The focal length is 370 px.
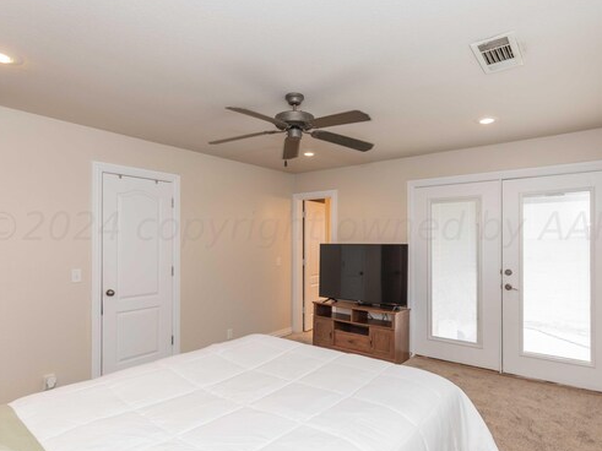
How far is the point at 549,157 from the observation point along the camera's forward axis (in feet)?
12.0

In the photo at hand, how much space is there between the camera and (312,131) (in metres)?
2.60

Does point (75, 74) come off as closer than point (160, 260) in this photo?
Yes

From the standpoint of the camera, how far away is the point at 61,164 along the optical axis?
3.25 meters

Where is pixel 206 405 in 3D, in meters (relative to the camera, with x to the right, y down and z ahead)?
(-0.42, 0.80, 1.65)

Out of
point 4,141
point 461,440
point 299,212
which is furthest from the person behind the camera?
point 299,212

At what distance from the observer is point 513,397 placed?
3.28 m

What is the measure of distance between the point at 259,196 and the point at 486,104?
308cm

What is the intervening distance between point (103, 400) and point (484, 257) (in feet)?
12.3

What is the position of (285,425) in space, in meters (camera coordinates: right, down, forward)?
(-0.06, 0.80, 1.47)

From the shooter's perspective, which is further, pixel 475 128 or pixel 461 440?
pixel 475 128

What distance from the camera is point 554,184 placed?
363 centimetres

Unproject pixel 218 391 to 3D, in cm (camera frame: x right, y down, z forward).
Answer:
(-40, 81, 181)

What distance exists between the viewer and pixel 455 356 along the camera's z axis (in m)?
4.18

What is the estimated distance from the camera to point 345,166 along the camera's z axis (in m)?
5.05

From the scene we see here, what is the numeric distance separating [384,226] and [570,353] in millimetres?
2299

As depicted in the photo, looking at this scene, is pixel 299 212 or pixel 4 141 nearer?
pixel 4 141

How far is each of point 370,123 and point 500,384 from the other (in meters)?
2.81

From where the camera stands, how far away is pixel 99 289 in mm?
3482

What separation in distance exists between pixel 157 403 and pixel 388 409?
3.37 ft

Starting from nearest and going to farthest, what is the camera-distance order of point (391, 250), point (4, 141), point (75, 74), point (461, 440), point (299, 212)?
point (461, 440), point (75, 74), point (4, 141), point (391, 250), point (299, 212)

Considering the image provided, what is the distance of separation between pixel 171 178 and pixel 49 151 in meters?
1.16

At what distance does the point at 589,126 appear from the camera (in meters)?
3.36
